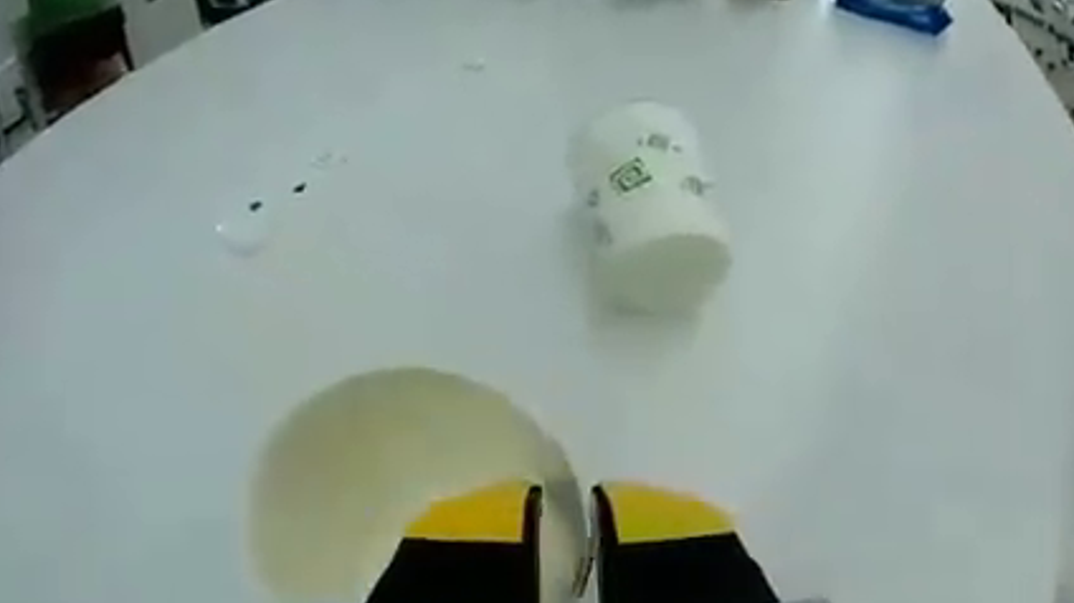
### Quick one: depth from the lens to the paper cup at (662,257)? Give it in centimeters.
21.5 centimeters.

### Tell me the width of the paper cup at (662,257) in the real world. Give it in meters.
0.051 meters.

